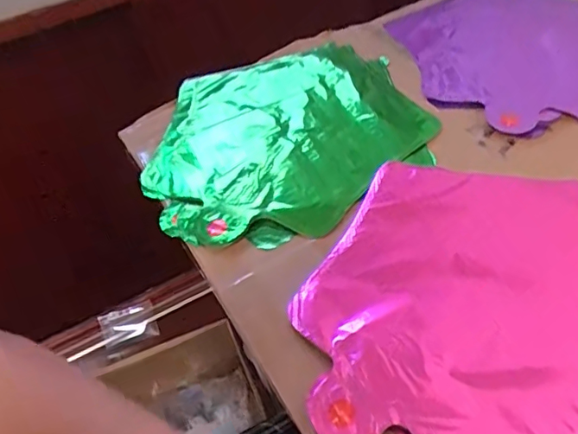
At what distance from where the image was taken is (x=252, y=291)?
0.375 m

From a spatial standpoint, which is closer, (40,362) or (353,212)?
(40,362)

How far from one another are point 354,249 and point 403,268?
40 millimetres

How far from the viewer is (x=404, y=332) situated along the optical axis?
33.1 cm

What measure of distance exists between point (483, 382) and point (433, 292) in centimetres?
6.7

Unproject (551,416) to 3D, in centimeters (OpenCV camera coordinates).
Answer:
(14.5, 11.0, 28.8)

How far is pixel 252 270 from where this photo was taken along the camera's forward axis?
0.390 m

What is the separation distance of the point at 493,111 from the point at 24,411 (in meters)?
0.419

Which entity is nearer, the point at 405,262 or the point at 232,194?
the point at 405,262

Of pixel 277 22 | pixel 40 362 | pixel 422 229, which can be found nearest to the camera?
pixel 40 362

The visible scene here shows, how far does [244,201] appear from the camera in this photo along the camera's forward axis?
1.402 ft

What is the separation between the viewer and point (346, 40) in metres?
0.582

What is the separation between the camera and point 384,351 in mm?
323

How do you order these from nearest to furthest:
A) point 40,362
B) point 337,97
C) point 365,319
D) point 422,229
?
point 40,362 < point 365,319 < point 422,229 < point 337,97

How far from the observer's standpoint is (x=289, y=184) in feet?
1.433

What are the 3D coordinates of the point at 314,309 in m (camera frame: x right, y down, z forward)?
(0.017, 0.062, 0.354)

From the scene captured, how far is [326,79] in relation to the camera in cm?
53.8

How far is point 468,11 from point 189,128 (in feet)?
1.164

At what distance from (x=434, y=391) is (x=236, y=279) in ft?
0.506

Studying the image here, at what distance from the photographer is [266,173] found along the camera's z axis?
1.481 ft

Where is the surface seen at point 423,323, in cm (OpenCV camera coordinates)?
(8.6, 6.8, 33.5)

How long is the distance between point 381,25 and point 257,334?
1.322ft

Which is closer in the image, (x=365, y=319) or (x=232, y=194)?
(x=365, y=319)
